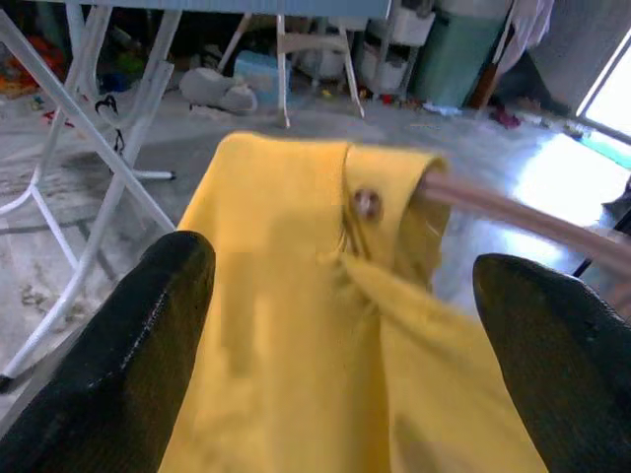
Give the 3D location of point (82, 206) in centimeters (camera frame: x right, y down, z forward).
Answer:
(-66.4, -8.0, 111.7)

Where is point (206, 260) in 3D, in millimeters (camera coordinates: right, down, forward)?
(-26, 6, 93)

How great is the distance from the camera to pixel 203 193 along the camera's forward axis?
7.51 inches

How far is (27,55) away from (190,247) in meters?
0.691

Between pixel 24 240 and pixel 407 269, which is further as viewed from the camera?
pixel 24 240

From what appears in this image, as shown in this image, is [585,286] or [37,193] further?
[37,193]

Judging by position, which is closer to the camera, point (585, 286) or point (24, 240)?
point (585, 286)

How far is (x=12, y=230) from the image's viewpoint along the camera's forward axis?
101.3 centimetres

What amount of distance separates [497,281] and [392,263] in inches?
2.54

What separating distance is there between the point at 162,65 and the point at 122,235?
521mm

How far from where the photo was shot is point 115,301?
6.7 centimetres

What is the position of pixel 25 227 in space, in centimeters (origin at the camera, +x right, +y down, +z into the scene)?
(-75.7, -2.0, 102.5)

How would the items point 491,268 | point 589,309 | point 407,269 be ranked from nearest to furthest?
point 589,309 → point 491,268 → point 407,269

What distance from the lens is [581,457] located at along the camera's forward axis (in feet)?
0.206

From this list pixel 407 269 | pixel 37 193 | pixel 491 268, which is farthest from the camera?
pixel 37 193

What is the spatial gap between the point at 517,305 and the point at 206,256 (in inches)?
2.69

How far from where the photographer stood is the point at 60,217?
1.070 metres

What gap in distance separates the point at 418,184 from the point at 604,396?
0.101 m

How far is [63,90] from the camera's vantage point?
648mm

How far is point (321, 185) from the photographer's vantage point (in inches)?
6.35

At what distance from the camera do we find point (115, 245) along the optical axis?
3.399 ft

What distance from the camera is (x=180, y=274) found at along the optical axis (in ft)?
0.255

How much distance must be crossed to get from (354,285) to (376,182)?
41 mm
